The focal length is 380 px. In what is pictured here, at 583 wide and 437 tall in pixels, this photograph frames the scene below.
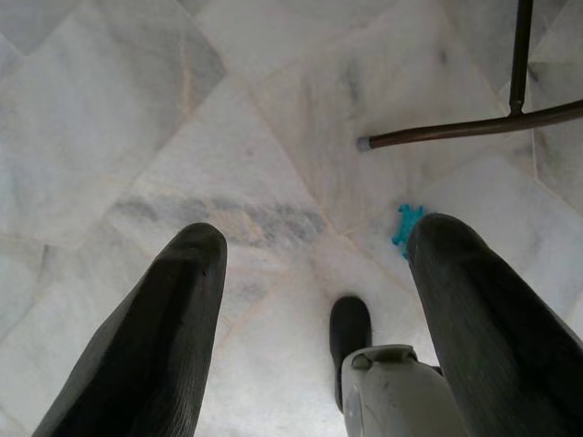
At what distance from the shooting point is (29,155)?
728 millimetres

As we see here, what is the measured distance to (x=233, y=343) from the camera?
669 millimetres

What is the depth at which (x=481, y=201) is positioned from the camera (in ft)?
2.16

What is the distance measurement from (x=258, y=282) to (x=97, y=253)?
0.30m

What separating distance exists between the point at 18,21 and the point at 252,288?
70.3 centimetres

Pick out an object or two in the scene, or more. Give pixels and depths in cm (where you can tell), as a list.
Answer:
- chair leg (475, 125): 54.5 cm
- blue scrap (405, 228)

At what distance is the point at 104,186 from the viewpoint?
70.8 centimetres

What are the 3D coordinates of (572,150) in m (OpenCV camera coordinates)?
(0.485, -0.117, 0.660)

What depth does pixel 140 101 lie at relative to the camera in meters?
0.71

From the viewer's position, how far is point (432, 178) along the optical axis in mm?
662

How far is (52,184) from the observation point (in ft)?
2.35

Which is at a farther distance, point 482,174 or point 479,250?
point 482,174

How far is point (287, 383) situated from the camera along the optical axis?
656mm

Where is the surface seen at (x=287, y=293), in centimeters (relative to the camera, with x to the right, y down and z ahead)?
(-0.7, 13.1, 66.6)

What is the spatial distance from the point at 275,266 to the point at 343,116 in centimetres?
29.2

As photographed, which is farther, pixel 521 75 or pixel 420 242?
pixel 521 75

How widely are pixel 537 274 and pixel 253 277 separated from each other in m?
0.49

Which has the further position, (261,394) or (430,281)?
(261,394)
